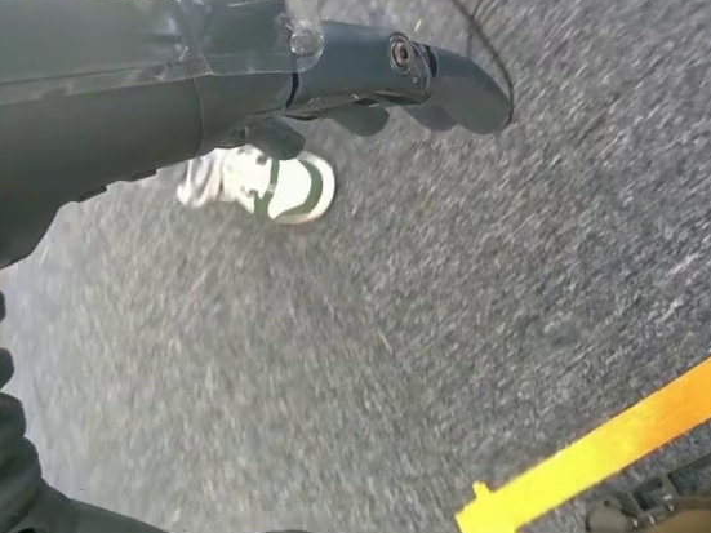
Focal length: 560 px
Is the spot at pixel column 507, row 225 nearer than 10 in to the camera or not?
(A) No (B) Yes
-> A
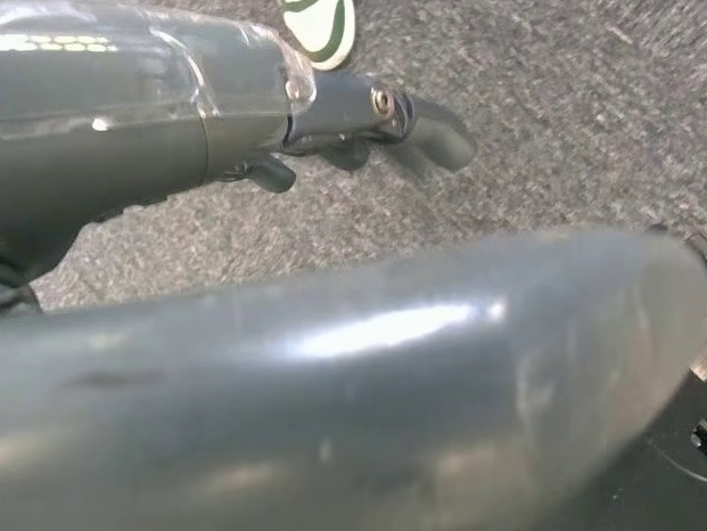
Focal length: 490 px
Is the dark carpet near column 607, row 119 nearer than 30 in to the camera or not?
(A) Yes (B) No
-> A
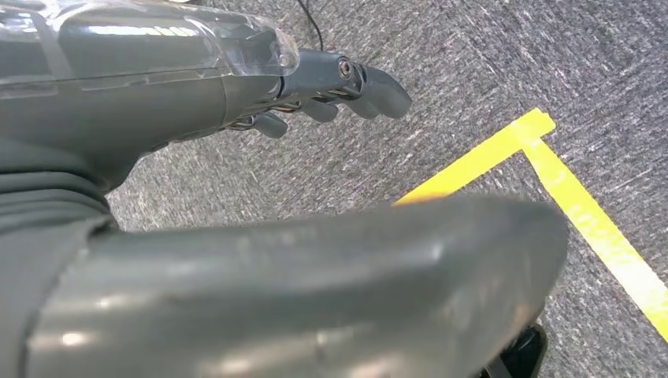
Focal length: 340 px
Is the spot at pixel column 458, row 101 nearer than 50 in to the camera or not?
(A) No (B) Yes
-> B
